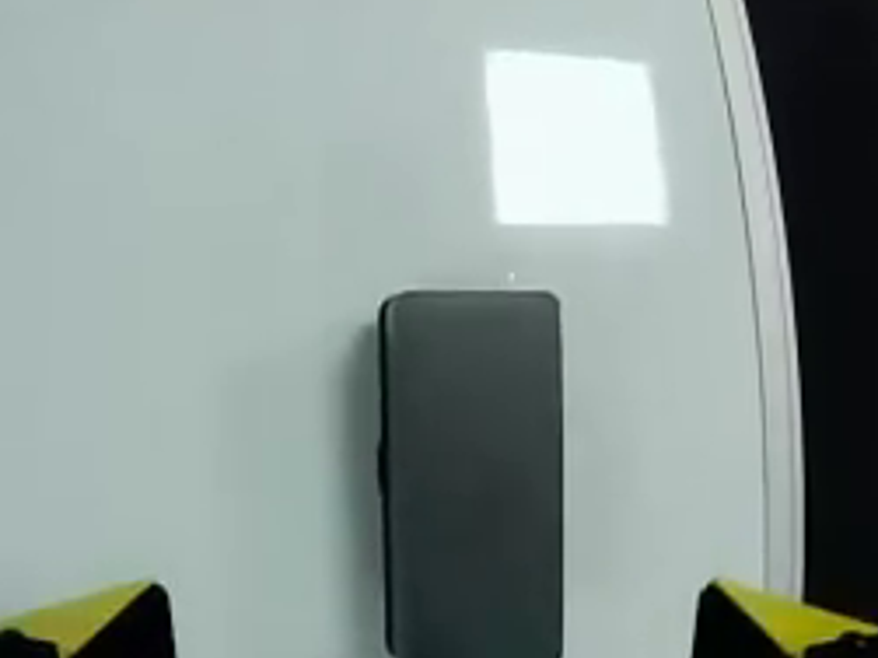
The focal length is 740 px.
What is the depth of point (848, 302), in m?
0.256
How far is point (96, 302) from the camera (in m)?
0.225
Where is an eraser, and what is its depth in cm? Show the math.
Pixel: (477, 481)
Edges: (379, 486), (561, 486)
Apparent span = 561 - 379 = 182 px
Real span ≈ 4.8 cm
Distance = focal length × real span / apparent span = 740 × 4.8 / 182 = 19.5 cm
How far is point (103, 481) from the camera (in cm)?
21.9
